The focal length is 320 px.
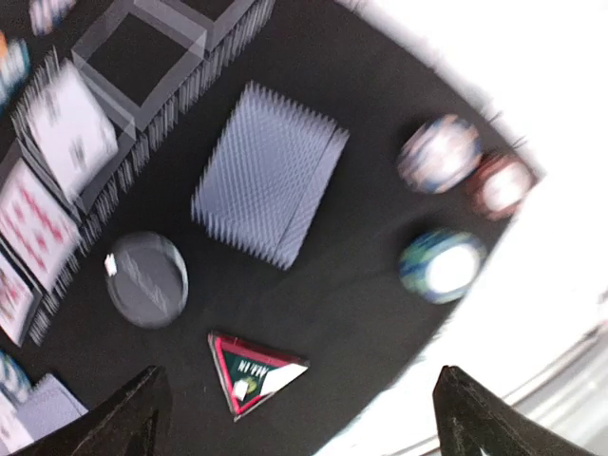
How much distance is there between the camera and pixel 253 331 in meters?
0.208

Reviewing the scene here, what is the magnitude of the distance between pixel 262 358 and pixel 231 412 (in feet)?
0.175

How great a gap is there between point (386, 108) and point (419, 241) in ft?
0.305

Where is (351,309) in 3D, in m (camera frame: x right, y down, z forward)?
(0.034, 0.057, 0.210)

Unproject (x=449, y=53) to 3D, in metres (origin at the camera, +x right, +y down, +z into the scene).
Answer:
(0.117, -0.134, 0.213)

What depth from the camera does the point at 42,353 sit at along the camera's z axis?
0.665 ft

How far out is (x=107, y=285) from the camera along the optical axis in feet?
0.661

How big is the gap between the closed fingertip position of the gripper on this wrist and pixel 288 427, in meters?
0.154

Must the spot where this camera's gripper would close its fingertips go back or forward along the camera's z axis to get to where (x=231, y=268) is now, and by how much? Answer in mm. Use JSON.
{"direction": "forward", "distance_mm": 113}

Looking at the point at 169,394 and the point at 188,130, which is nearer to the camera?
the point at 169,394

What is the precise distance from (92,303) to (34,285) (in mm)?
64

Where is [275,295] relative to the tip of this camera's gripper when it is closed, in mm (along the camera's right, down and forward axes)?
(-17, -5, 115)

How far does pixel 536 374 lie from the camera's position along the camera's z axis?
0.221 metres

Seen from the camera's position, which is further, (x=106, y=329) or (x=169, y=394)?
(x=106, y=329)

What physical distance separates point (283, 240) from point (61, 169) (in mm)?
183

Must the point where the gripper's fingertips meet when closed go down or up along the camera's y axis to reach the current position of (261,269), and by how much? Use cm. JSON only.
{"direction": "up", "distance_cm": 2.2}

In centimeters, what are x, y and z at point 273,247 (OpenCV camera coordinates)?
(-1.8, 1.5, 20.5)

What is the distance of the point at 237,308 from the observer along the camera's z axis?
0.208 meters

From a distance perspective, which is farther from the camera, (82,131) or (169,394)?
(82,131)

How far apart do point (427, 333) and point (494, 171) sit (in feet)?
0.414

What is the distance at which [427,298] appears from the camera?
0.696 ft

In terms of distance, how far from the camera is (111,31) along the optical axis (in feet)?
0.657

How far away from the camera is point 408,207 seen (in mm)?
211

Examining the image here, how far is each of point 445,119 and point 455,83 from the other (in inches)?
1.82

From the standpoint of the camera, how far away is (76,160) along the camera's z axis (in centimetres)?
20.2
